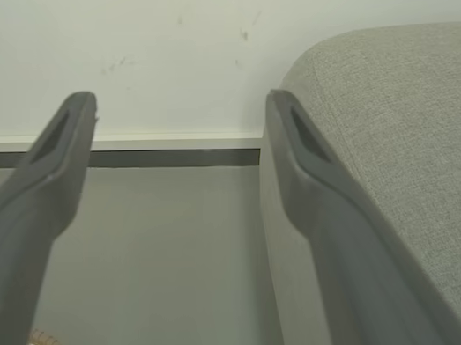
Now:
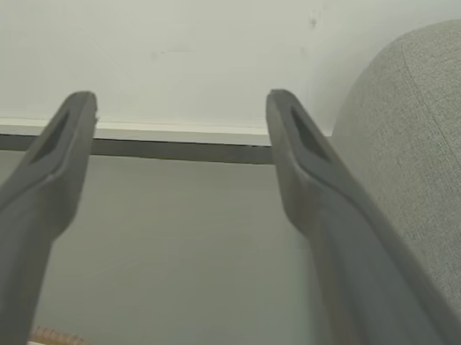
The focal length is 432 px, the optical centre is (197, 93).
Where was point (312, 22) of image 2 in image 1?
[244, 35]
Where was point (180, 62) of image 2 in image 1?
[126, 76]
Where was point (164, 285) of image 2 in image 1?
[120, 285]
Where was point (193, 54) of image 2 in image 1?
[138, 67]
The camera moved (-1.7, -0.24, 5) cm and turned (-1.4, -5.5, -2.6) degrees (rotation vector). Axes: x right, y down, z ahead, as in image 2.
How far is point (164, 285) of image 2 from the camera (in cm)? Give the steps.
Same point in image 1: (120, 285)
Lens distortion: small
Without the rotation = (120, 285) rotated by (1.4, 5.5, 2.6) degrees = (155, 267)
Shift in y = 267 - 285 = -18 px
Pixels from centre = 267 - 93 = 174 px
Depth = (focal length * move down - pixels from centre * move ahead) / shift = (432 * (-0.24) - 174 * 5) / (-18) = (-103.68 - 870) / (-18) = -973.68 / (-18) = 54.1 cm
